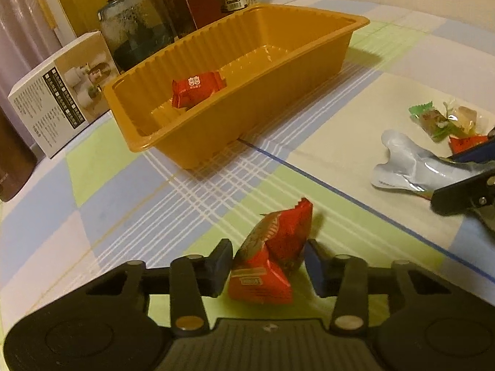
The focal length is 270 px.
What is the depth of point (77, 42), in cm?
32.8
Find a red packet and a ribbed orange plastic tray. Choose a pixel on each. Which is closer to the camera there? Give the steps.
Red packet: at (269, 253), depth ≈ 13.5 cm
Ribbed orange plastic tray: at (271, 52), depth ≈ 37.7 cm
Depths: 13.5 < 37.7
Closer: red packet
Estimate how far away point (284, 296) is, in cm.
12.7
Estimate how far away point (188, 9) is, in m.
0.44
